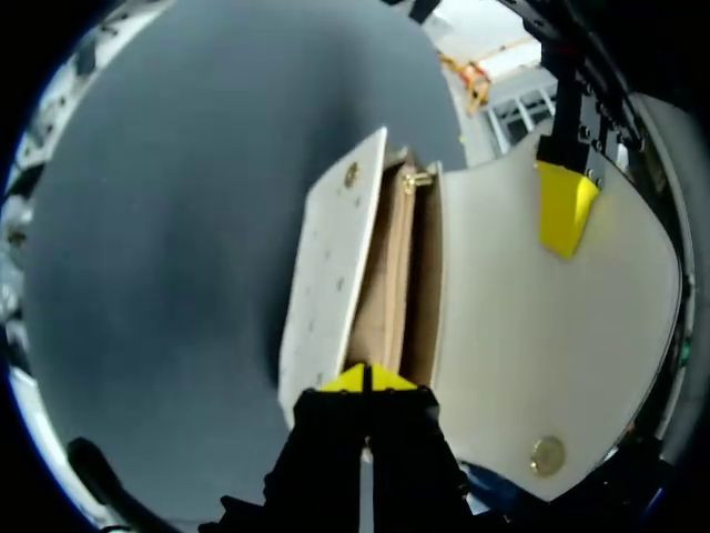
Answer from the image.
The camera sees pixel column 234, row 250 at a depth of 0.181 m.
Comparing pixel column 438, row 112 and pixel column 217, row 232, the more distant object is pixel column 438, row 112.
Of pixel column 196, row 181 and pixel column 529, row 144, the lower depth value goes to pixel column 529, row 144.
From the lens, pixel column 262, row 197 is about 0.197 m away.
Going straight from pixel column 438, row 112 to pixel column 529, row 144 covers 0.403 m.
